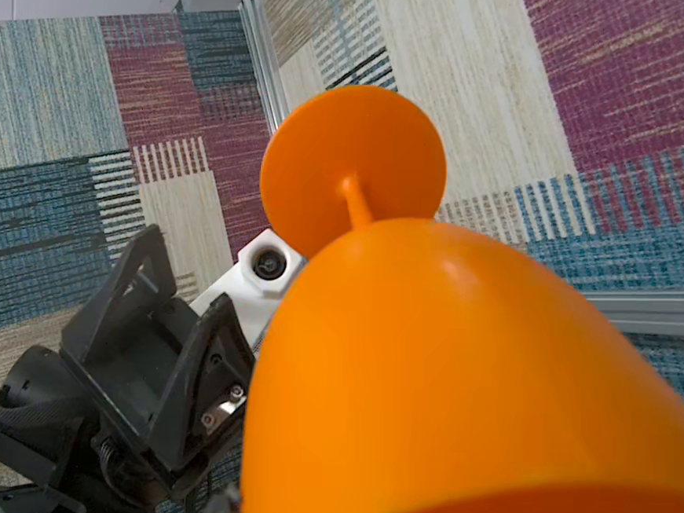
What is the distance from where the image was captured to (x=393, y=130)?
0.169 m

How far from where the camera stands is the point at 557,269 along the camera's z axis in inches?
25.68

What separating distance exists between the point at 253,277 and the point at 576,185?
408 millimetres

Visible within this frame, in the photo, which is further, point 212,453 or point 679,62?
point 679,62

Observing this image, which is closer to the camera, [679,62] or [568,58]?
[679,62]

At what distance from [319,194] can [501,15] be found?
51.6 centimetres

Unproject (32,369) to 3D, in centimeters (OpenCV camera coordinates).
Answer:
(-20.0, 6.9, 31.4)

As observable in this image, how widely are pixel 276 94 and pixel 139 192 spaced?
316mm

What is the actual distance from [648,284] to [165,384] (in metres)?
0.494

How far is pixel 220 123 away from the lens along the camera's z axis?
93.2 centimetres

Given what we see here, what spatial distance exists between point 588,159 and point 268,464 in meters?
0.576

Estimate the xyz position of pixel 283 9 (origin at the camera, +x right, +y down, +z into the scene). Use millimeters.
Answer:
(-109, -409, 911)

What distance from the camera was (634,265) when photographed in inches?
23.11

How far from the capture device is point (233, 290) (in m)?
0.328

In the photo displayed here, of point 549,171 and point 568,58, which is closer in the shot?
point 568,58

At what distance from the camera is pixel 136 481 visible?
1.006 feet

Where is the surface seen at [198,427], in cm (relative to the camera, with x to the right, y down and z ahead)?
(-7.7, 8.3, 27.2)

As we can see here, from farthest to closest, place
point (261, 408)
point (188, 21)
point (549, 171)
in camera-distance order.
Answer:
point (188, 21) → point (549, 171) → point (261, 408)

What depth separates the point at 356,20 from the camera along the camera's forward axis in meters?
0.770

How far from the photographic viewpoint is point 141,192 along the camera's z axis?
83.8 cm

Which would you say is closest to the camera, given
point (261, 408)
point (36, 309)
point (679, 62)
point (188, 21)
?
point (261, 408)

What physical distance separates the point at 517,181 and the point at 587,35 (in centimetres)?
16.0

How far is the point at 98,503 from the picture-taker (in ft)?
1.046
